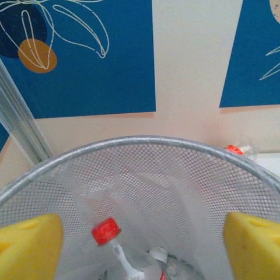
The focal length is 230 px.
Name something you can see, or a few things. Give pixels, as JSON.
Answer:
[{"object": "red-capped bottle", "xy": [106, 232]}]

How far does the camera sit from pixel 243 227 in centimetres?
7.7

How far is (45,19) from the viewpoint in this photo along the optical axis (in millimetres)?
325

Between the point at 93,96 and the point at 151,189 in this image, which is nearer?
the point at 151,189

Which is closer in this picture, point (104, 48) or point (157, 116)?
point (104, 48)

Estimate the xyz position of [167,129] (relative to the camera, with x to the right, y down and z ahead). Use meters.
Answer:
(0.059, -0.023, 0.491)

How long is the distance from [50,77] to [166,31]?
0.694 feet

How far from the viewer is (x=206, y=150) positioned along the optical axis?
0.657 ft

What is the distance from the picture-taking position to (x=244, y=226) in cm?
7.6

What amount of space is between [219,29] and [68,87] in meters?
0.267

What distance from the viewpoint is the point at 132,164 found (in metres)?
0.231

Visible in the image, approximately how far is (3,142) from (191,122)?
0.369 m

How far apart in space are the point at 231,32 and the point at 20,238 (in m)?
0.374

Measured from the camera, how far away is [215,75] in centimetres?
39.6

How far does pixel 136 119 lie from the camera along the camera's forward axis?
470 mm

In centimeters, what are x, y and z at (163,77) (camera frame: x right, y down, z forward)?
(4.2, -10.9, 39.8)

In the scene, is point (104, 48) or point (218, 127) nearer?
point (104, 48)

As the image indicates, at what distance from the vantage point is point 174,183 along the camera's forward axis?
0.773 ft
